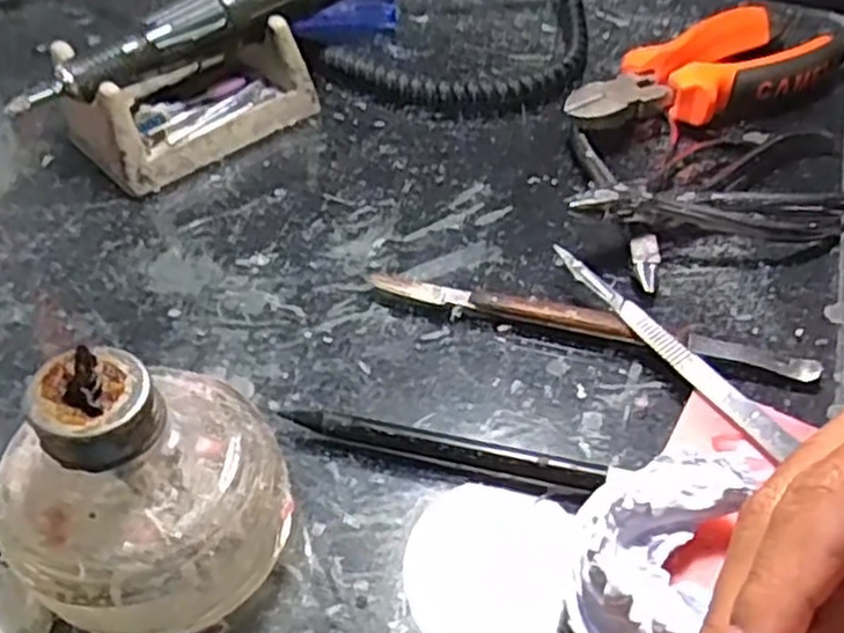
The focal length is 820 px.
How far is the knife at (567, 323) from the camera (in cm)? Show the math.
Edge pixels: (368, 283), (821, 369)
Actual size across the line of sight: about 17.7 cm
Size in pixels = sqrt((821 - 368)^2 + (369 - 283)^2) = 461 px
Distance from the camera = focal length * actual size / size in pixels = 820 * 17.7 / 461 = 31.5 cm
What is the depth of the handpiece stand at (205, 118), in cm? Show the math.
Edge pixels: (79, 150), (306, 63)
Actual size across the line of sight: about 11.0 cm
Size in pixels = sqrt((306 - 79)^2 + (150 - 63)^2) = 243 px
Distance from the camera = focal length * actual size / size in pixels = 820 * 11.0 / 243 = 37.1 cm
